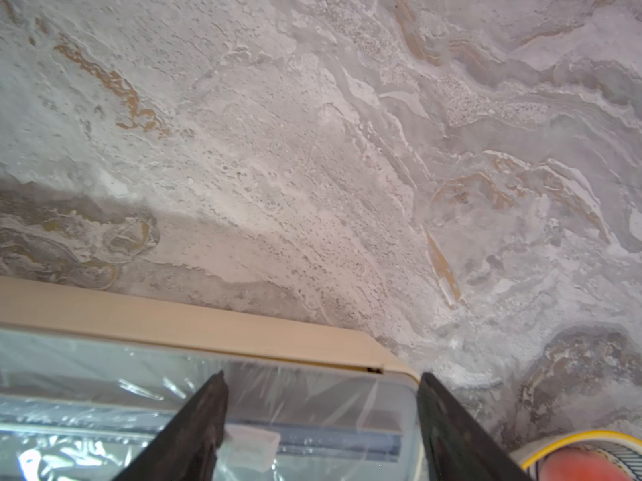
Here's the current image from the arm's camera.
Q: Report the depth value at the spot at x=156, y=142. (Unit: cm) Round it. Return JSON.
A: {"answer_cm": 15}
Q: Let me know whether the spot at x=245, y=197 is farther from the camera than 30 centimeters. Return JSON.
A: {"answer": false}
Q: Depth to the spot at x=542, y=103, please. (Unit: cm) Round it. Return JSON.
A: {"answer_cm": 21}
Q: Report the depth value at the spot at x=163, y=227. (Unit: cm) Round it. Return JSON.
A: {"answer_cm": 15}
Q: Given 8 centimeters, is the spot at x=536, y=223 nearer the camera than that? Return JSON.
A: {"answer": false}
